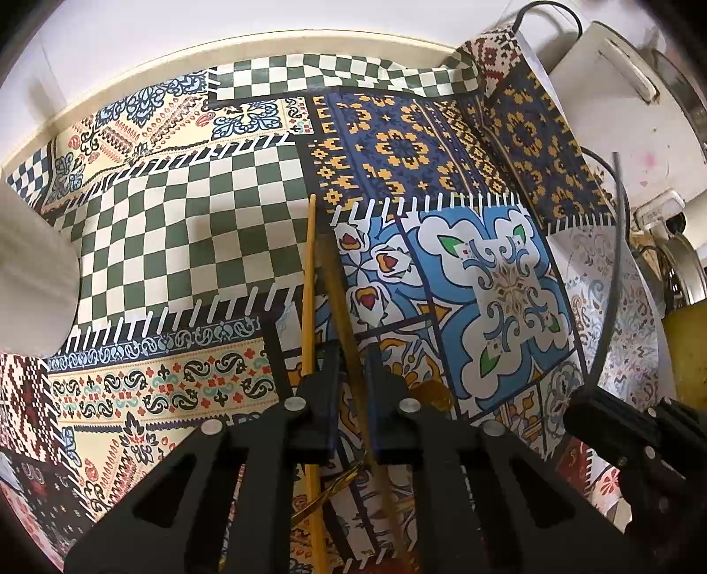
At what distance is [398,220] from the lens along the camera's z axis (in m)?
0.160

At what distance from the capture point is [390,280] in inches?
5.69

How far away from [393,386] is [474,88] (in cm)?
27.2

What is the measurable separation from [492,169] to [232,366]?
0.241m

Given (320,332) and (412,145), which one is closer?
(320,332)

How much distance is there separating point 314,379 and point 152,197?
0.147 m

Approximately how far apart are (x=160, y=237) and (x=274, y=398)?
109 mm

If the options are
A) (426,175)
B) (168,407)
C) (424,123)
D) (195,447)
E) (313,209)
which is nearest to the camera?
(195,447)

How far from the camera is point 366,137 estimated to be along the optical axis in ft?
0.578

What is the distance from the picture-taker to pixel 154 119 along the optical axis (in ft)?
0.454

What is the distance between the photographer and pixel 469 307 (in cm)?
15.1

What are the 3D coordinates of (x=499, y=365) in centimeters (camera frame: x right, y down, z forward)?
(9.0, 5.0, 14.6)

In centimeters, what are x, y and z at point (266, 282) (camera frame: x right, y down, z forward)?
(-4.4, -0.1, 13.2)

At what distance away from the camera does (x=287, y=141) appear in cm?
16.1

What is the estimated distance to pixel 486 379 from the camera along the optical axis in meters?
0.143

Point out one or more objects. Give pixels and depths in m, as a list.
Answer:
- yellow chopstick (309,273): 0.136 m
- brown chopstick (338,292): 0.134 m

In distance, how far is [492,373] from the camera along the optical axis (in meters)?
0.144
